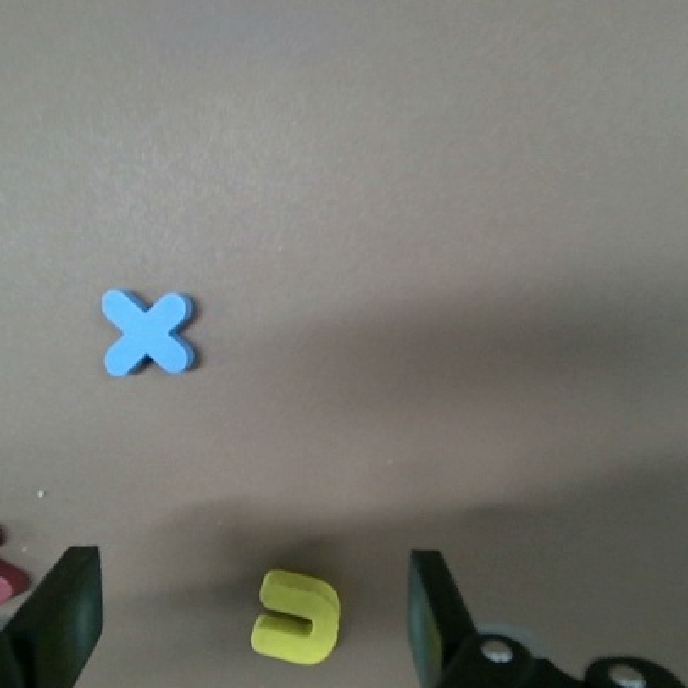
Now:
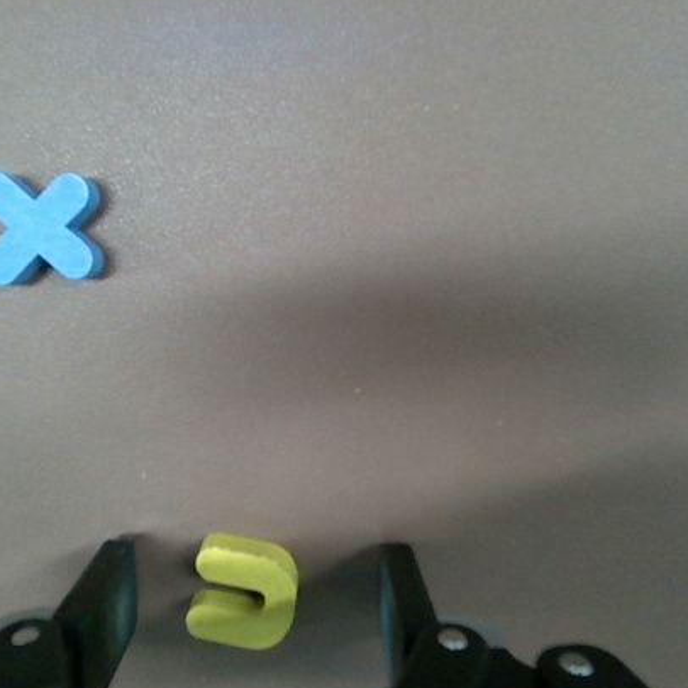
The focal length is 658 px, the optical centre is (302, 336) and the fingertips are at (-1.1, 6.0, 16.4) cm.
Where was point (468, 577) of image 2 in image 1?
[493, 581]
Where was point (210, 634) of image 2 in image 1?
[270, 651]
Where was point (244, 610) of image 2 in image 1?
[297, 633]
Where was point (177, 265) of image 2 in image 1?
[251, 359]
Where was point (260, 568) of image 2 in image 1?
[309, 600]
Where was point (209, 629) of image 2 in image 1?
[269, 647]
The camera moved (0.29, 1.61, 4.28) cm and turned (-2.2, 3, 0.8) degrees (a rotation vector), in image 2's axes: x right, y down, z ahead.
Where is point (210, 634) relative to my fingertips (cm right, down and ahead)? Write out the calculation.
Match in image 1: (270, 651)
Lens distortion: small
Without the rotation = (270, 651) rotated by (2.2, -3, -0.8) degrees = (240, 622)
Parallax in x = 240 - 210 = 30 px
Pixels from centre = 240 - 302 = -62 px
Depth = (focal length · move right - pixels from centre · move ahead) / parallax = (658 · 0.29 - (-62) · 4.28) / 30 = (190.82 - (-265.36)) / 30 = 456.18 / 30 = 15.2 cm
Right of the camera = (x - centre x) · depth / focal length = (210 - 302) · 15.2 / 658 = -2.1 cm
Down from the camera = (y - centre y) · depth / focal length = (634 - 336) · 15.2 / 658 = 6.9 cm
From the fingertips = (right, down, depth) - fingertips = (-2.1, 6.9, 15.2) - (-1.1, 6.0, 16.4) = (-1.0, 0.9, -1.2) cm
Would the fingertips close on that exact spot? yes
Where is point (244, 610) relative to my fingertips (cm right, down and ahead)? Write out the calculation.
Match in image 1: (297, 633)
Lens distortion: small
Without the rotation = (297, 633) rotated by (2.2, -3, -0.8) degrees = (267, 604)
Parallax in x = 267 - 244 = 23 px
Pixels from centre = 267 - 302 = -35 px
Depth = (focal length · move right - pixels from centre · move ahead) / parallax = (658 · 0.29 - (-35) · 4.28) / 23 = (190.82 - (-149.8)) / 23 = 340.62 / 23 = 14.8 cm
Right of the camera = (x - centre x) · depth / focal length = (244 - 302) · 14.8 / 658 = -1.3 cm
Down from the camera = (y - centre y) · depth / focal length = (610 - 336) · 14.8 / 658 = 6.2 cm
From the fingertips = (right, down, depth) - fingertips = (-1.3, 6.2, 14.8) - (-1.1, 6.0, 16.4) = (-0.2, 0.2, -1.6) cm
Would the fingertips close on that exact spot? yes
